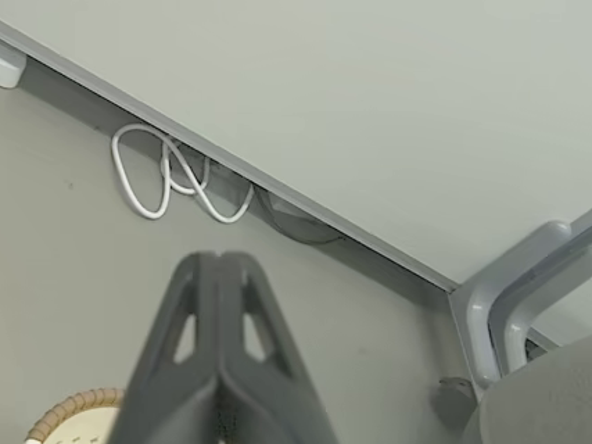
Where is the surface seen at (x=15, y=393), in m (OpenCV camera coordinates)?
(-0.235, 0.144, 0.550)

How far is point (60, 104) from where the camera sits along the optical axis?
0.810 meters

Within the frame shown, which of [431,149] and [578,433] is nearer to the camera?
[578,433]

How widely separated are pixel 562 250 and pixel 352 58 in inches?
15.94

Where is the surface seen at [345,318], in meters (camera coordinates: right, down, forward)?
(0.065, 0.127, 0.899)

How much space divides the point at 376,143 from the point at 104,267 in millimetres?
348

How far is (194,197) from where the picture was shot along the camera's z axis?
33.75 inches

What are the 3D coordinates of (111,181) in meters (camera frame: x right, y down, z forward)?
(-0.216, -0.048, 0.782)

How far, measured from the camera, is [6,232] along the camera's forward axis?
2.106 feet

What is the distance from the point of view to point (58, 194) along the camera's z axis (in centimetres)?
71.7

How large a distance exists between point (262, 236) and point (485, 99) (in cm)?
32.2

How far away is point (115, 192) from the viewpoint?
0.773m

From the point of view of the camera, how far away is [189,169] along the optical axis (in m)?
0.863

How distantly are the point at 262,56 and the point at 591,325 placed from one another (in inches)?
25.40

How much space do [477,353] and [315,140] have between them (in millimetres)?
364

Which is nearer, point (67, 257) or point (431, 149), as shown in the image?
point (67, 257)

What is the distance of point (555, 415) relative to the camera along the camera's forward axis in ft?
2.176

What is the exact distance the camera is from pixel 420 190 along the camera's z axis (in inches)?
33.96

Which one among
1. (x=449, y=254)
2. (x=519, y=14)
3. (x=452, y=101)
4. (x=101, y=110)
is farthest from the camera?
(x=449, y=254)

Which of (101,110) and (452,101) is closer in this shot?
(452,101)

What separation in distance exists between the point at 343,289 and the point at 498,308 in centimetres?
23.8

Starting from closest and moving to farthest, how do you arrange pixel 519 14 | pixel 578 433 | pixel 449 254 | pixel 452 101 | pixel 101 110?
1. pixel 578 433
2. pixel 519 14
3. pixel 452 101
4. pixel 101 110
5. pixel 449 254

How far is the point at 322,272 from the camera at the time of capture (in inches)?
36.59
